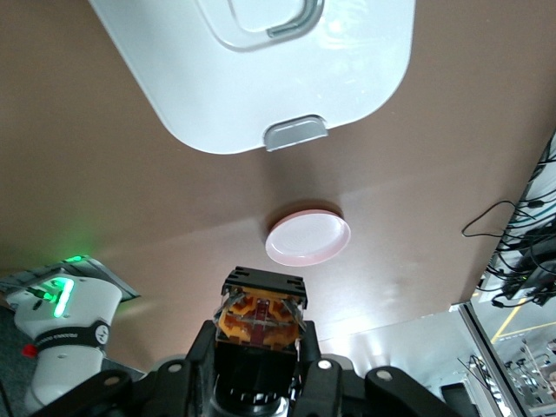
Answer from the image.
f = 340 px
Who's closer to the camera, the surface at (248, 69) or the surface at (36, 42)? Answer: the surface at (248, 69)
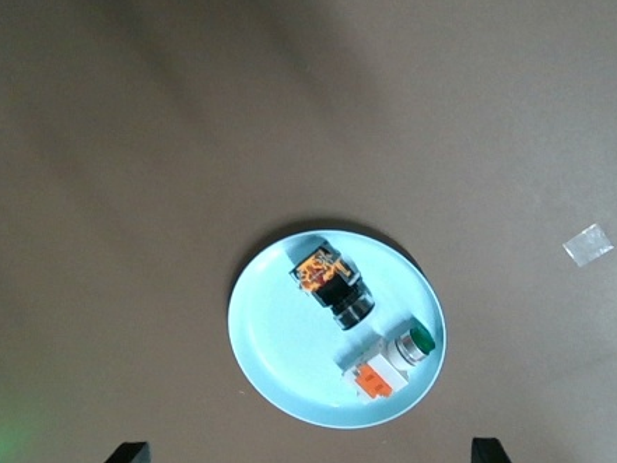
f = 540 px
Who's closer to the camera, the surface at (603, 102) or the surface at (421, 416)? Answer: the surface at (603, 102)
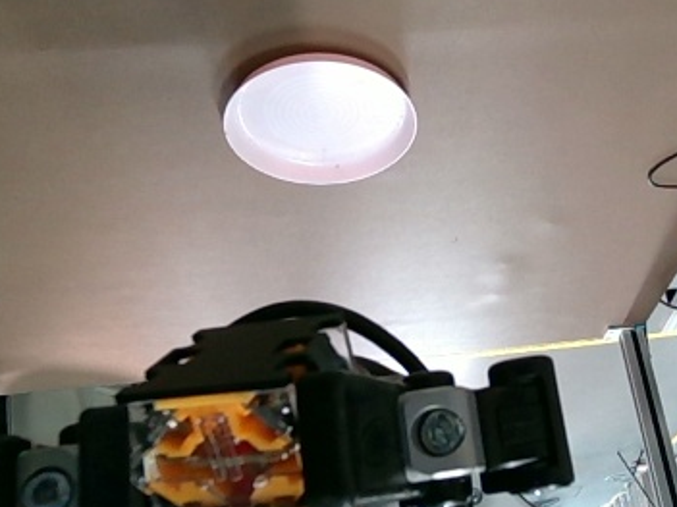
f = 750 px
Who's closer to the camera, the surface at (170, 390) or the surface at (423, 126)? Answer: the surface at (170, 390)
